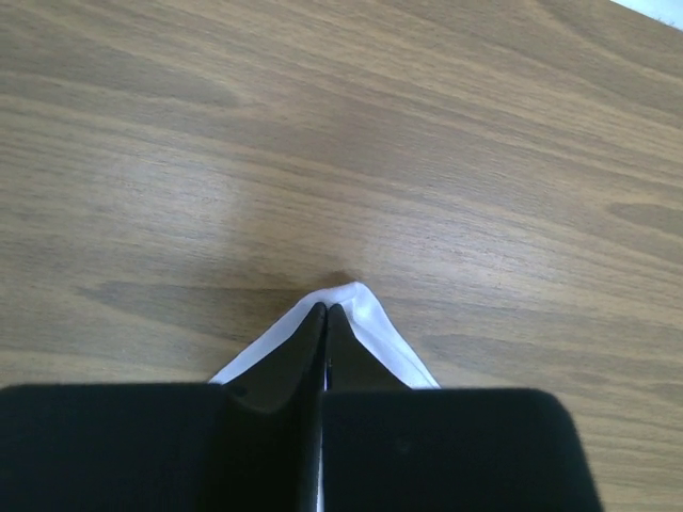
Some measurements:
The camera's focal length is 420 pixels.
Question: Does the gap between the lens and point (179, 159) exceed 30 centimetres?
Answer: nope

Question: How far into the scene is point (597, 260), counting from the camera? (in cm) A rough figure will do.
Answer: The depth is 17 centimetres.

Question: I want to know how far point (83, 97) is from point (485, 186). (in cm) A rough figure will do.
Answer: Straight line: 14 centimetres.

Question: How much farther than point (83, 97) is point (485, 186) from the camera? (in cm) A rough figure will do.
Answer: My estimate is 3 centimetres.

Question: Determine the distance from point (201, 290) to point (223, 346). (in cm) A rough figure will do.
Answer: 2 centimetres or so.

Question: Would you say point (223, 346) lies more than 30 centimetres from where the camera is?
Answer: nope

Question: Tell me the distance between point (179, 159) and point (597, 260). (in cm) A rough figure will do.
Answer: ~16 centimetres

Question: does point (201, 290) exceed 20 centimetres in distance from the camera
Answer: nope

